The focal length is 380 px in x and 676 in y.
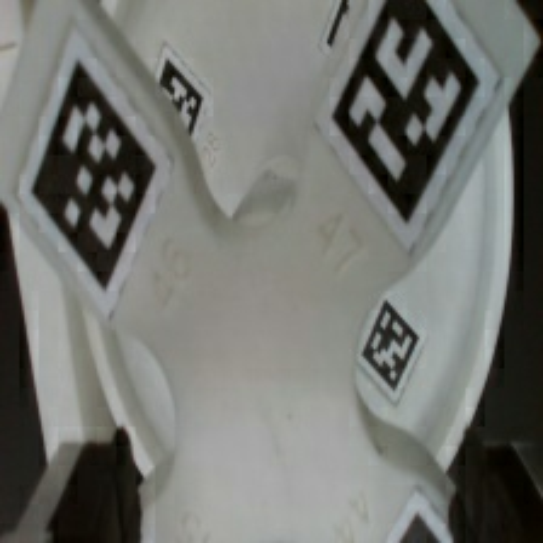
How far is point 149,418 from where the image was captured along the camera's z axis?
20.6 cm

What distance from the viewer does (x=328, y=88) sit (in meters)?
0.076

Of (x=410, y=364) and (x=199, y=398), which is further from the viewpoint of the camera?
(x=410, y=364)

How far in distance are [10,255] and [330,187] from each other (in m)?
0.199

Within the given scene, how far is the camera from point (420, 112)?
2.96 inches

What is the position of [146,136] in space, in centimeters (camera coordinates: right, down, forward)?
(-2.7, -1.5, 8.0)

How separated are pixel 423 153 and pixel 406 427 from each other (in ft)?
0.476

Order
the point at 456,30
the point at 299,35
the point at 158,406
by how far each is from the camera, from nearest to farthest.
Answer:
the point at 456,30
the point at 299,35
the point at 158,406

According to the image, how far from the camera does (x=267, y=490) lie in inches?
3.51

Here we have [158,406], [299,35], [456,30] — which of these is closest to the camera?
[456,30]

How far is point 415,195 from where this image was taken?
0.077 m

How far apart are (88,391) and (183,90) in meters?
0.097

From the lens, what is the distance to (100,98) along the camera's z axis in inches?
3.12

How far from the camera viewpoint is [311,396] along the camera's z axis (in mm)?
86

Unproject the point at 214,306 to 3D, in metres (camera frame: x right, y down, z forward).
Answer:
(-0.013, 0.005, 0.085)

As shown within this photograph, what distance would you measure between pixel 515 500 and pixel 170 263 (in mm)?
71

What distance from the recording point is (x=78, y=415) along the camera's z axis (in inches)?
7.39

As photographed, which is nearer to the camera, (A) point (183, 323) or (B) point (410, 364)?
(A) point (183, 323)

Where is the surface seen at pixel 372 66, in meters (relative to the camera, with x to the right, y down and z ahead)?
(0.019, -0.022, 0.074)

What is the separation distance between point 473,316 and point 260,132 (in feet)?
0.381

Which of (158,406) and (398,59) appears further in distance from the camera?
(158,406)

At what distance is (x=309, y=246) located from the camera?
8.1cm

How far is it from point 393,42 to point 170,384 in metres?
0.063
